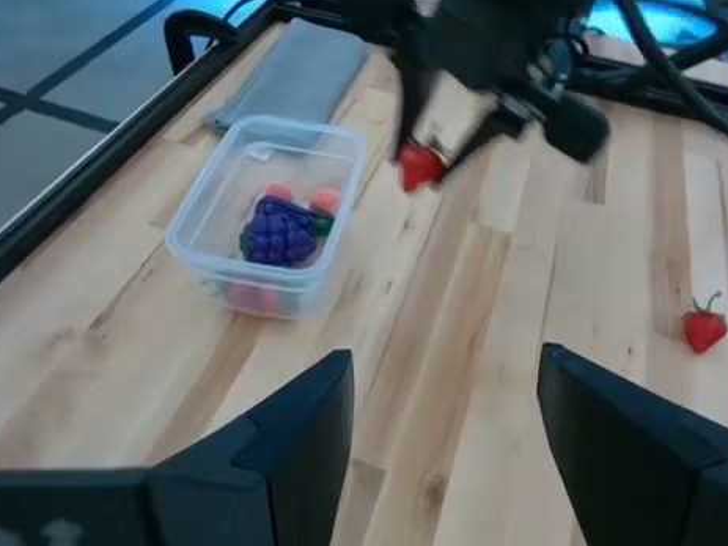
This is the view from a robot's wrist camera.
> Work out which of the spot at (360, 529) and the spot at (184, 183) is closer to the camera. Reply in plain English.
Between the spot at (360, 529) and the spot at (184, 183), the lens is nearest to the spot at (360, 529).
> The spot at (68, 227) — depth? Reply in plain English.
The distance between the lens and the spot at (68, 227) is 49.1 centimetres.
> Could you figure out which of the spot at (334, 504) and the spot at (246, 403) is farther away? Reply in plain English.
Between the spot at (334, 504) and the spot at (246, 403), the greater distance from the camera belongs to the spot at (246, 403).
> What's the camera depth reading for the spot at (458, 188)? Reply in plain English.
Seen from the camera, the spot at (458, 188) lies at a depth of 54.3 centimetres.
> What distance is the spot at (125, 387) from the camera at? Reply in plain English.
In this image, the depth of the spot at (125, 387) is roughly 39.2 centimetres.
